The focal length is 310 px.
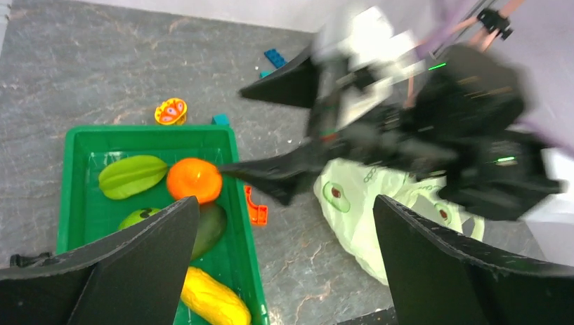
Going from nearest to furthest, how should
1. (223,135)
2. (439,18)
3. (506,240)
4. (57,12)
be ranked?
(223,135)
(57,12)
(506,240)
(439,18)

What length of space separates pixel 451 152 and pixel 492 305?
21.7 cm

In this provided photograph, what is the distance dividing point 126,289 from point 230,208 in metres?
0.431

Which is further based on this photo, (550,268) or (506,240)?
(506,240)

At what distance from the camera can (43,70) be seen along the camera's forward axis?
53.4 cm

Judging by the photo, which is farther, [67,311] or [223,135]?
[223,135]

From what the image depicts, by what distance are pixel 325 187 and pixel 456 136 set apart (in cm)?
29.5

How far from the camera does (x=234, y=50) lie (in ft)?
2.328

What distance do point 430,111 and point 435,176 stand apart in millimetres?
72

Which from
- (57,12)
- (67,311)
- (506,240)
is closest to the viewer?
(67,311)

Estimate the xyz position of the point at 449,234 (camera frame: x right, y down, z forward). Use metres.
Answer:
(0.051, 0.022, 0.094)

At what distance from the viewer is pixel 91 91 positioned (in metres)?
0.544

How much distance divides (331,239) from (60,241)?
16.12 inches

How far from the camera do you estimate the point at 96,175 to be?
479 millimetres

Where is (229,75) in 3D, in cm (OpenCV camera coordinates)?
(-12.6, -19.0, 66.7)

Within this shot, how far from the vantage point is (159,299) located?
0.102 metres

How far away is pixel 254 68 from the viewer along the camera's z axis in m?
0.704

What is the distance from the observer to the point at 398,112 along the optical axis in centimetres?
25.9

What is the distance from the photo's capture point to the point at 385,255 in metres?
0.130

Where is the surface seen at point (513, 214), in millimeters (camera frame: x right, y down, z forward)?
(189, 43, 249)

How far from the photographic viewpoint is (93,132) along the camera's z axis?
17.83 inches

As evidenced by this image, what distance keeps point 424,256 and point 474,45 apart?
7.32 inches

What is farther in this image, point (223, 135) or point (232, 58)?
point (232, 58)
